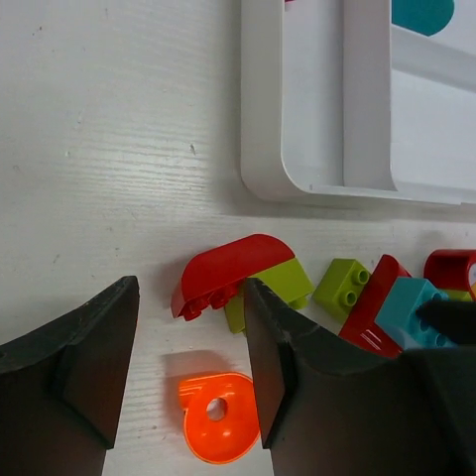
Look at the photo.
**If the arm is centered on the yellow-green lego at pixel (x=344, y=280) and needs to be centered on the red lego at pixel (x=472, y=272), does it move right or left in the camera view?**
right

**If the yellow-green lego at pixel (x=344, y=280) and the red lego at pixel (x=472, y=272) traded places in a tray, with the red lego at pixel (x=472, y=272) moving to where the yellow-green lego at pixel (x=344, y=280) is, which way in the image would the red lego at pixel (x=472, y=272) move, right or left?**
left

